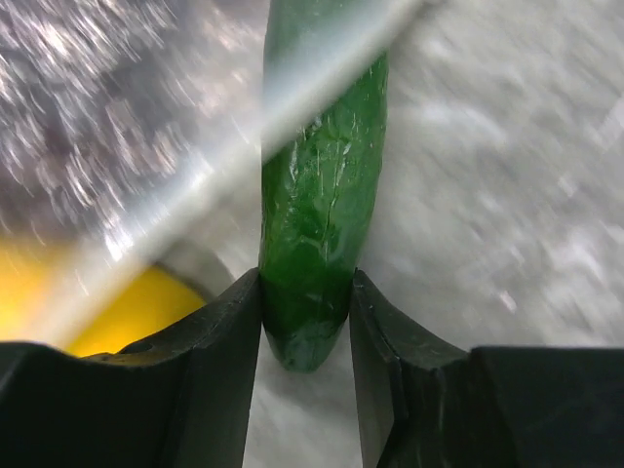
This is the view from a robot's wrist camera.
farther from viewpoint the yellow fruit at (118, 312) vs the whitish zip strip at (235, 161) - The whitish zip strip
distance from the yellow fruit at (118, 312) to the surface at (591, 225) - 191 mm
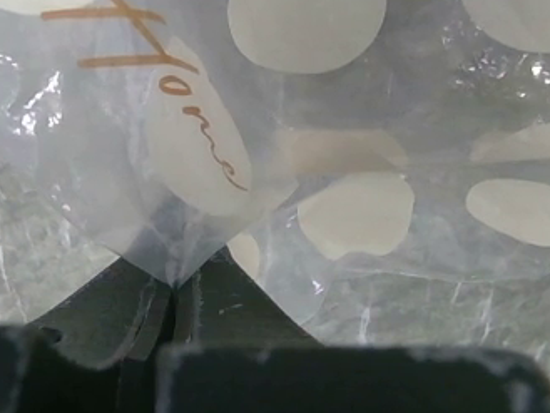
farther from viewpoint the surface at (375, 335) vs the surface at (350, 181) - The surface at (375, 335)
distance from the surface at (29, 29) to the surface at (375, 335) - 162 mm
